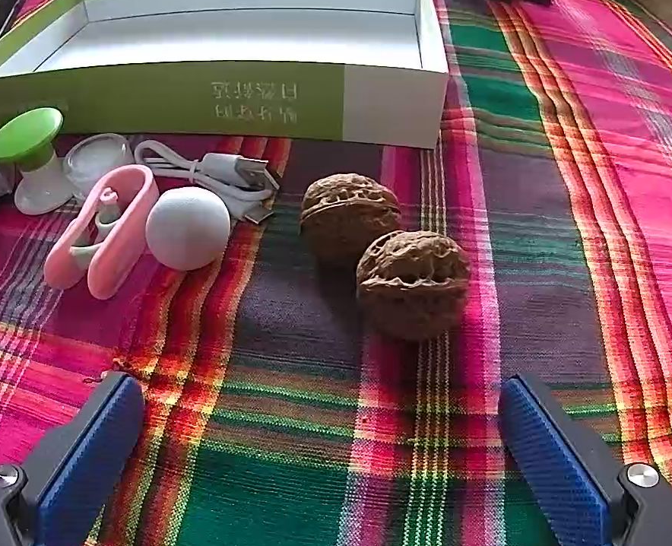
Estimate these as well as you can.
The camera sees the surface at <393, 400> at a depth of 0.12m.
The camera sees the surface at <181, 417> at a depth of 0.11m.
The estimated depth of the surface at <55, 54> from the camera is 0.24m.
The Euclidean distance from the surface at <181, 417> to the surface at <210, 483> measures 0.02m.
